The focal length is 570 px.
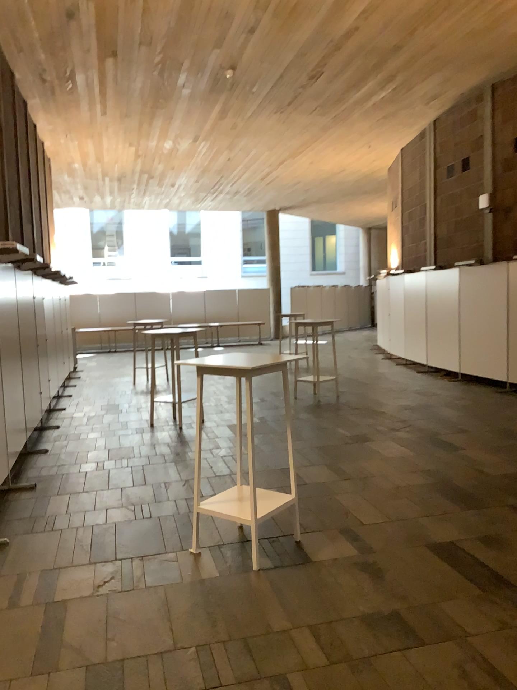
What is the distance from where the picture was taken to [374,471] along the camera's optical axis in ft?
15.8

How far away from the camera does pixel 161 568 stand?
3287mm

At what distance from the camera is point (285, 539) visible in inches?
142

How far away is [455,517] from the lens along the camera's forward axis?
3.86m

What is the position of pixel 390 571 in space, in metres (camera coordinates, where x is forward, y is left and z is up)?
(3.16, -0.73, -1.29)

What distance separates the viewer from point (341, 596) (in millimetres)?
2936

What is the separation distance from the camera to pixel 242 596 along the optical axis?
2961 mm

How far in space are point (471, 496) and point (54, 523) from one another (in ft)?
9.85

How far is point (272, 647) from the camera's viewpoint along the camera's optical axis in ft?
8.34

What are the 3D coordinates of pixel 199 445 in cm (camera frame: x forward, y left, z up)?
(356, 36, -67)

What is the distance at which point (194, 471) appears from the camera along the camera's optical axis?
3479 mm

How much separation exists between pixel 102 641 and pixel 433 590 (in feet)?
5.41

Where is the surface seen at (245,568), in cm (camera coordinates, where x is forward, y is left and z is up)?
(324, 7, -131)

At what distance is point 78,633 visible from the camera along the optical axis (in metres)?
2.69
